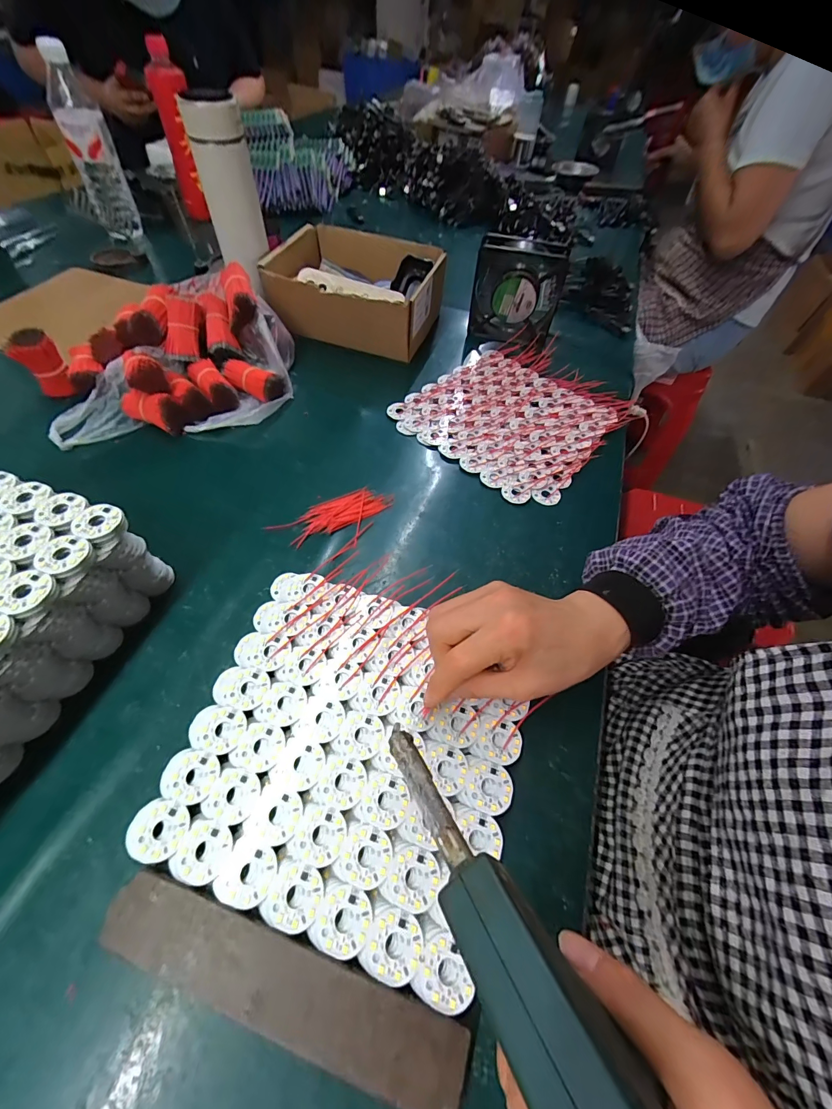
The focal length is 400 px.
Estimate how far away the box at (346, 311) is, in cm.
59.3
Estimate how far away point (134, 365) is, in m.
0.447
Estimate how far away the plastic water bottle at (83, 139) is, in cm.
65.0
